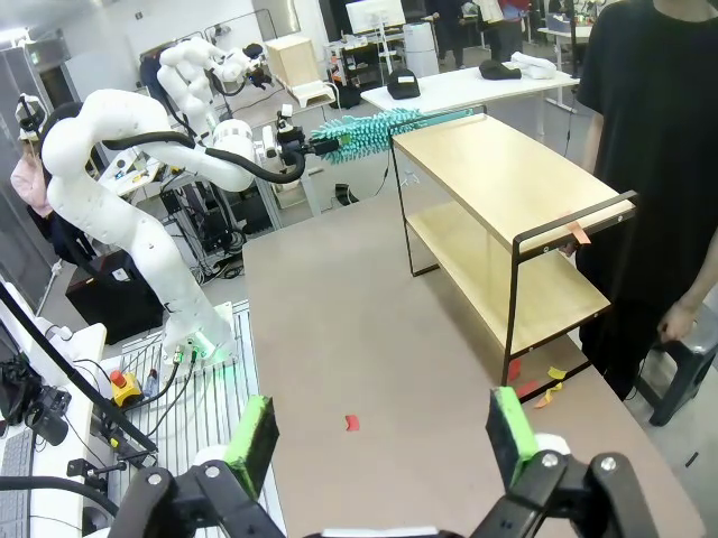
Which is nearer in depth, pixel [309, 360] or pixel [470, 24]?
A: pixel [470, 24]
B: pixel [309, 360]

B: pixel [309, 360]

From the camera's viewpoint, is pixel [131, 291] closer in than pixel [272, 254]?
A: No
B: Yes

A: No

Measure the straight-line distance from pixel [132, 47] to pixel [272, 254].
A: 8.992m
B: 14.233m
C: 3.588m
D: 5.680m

D: 5.680m

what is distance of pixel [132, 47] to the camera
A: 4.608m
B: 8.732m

A: 4.608m

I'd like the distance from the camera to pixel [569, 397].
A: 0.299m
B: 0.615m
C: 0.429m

B: 0.615m

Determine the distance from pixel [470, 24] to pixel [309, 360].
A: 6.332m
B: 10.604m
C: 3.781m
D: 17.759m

A: 6.332m

